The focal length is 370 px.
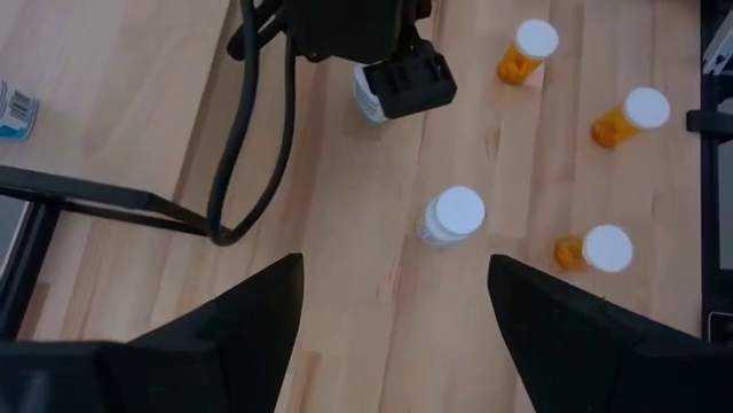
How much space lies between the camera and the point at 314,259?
40.9cm

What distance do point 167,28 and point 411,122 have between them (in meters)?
0.262

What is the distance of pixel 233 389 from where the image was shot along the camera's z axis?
0.062 metres

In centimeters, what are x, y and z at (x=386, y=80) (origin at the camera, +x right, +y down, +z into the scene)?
(1.2, -9.1, 26.1)

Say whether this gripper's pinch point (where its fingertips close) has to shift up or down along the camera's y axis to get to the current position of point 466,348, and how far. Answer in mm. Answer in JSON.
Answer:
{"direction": "down", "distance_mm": 128}

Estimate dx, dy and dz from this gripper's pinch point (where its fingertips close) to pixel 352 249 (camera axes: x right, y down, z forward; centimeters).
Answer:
(-2.9, 2.4, 30.3)

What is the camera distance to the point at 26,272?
0.385m

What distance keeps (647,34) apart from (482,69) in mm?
226

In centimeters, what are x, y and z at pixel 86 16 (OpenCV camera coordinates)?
(-22.6, -15.5, 29.3)

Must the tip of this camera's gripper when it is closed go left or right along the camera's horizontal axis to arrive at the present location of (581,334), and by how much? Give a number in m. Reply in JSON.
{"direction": "right", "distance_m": 0.030}

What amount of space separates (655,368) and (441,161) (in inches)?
15.42

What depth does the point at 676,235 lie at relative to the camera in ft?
1.392

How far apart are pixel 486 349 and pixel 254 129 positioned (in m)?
0.359

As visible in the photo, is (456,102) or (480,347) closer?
(480,347)

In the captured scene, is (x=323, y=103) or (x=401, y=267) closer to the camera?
(x=401, y=267)

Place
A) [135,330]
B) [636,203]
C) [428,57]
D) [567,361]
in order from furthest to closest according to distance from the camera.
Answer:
1. [636,203]
2. [135,330]
3. [428,57]
4. [567,361]

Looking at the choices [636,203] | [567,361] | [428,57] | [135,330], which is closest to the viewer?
[567,361]

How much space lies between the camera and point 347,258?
410 millimetres

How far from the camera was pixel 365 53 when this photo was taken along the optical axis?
0.196 metres

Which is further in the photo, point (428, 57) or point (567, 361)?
point (428, 57)

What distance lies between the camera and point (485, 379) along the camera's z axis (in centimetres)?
39.0

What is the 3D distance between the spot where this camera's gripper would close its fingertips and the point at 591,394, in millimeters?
55

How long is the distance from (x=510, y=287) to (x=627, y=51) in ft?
1.729

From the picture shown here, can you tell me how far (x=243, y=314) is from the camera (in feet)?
0.223

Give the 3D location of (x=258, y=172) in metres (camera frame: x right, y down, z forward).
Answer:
(-0.127, -0.043, 0.426)

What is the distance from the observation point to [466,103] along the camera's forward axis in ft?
1.474

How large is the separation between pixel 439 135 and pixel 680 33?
1.155 feet
